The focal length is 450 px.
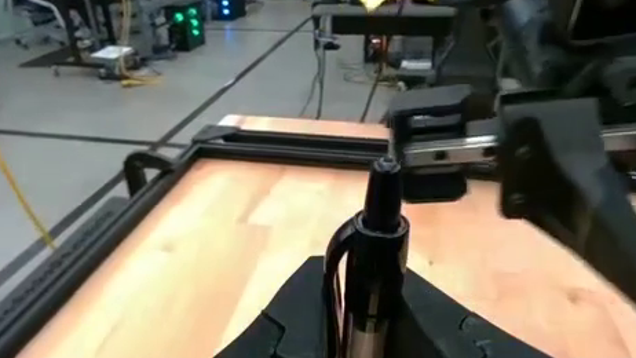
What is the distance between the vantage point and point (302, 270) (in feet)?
0.316

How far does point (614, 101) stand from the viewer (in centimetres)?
18.5

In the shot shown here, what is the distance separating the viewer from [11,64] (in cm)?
432.4

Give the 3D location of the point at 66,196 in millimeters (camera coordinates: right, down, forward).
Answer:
(-1273, 87, 2201)

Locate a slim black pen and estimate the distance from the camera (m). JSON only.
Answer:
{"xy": [373, 265], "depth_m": 0.085}

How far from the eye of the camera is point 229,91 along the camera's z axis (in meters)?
3.576

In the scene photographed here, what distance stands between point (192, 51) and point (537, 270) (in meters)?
4.730

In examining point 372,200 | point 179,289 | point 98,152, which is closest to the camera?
point 372,200

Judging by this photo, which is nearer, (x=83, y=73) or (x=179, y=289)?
(x=179, y=289)

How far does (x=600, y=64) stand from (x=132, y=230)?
47.2 centimetres

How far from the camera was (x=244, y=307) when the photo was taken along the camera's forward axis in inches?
15.81

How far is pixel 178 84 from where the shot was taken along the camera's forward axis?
3725 millimetres

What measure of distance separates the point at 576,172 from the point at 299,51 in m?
4.680

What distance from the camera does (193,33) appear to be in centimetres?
470.7

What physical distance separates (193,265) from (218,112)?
9.360 feet

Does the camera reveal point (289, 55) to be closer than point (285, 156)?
No

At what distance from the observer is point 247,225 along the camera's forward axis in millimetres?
515

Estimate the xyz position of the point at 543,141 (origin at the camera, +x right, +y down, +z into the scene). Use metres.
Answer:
(0.085, -0.014, 0.171)
